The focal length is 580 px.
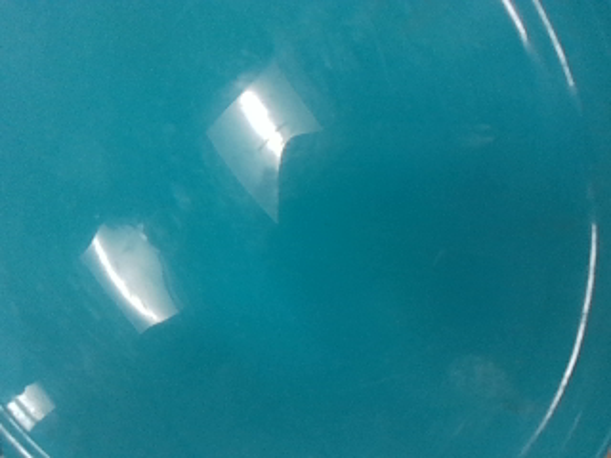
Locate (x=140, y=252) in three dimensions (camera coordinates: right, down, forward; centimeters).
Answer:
(-3.7, 0.5, 12.4)

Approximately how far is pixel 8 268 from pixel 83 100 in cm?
4.7

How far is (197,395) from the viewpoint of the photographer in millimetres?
126

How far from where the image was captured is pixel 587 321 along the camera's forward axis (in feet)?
0.30

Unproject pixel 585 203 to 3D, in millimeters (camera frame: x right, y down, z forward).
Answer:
(41, -4, 90)

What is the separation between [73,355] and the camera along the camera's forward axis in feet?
0.45

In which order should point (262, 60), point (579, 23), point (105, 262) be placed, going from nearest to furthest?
1. point (579, 23)
2. point (262, 60)
3. point (105, 262)

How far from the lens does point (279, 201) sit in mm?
110

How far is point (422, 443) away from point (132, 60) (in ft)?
0.30

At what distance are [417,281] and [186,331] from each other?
0.05 meters

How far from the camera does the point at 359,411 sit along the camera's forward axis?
0.11 metres

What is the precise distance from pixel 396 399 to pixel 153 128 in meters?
0.07

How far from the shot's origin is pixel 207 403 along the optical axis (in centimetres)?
12.5

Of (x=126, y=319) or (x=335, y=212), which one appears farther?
(x=126, y=319)

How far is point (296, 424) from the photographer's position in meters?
0.12

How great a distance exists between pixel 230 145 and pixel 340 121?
0.02m

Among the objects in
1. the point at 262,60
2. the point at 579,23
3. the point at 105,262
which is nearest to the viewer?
the point at 579,23

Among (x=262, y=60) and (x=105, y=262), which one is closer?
(x=262, y=60)

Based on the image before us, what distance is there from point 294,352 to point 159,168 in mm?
46

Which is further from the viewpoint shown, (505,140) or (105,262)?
(105,262)

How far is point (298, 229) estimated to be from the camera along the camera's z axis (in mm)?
109

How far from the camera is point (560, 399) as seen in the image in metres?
0.10

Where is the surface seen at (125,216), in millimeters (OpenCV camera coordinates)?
(-40, -2, 124)
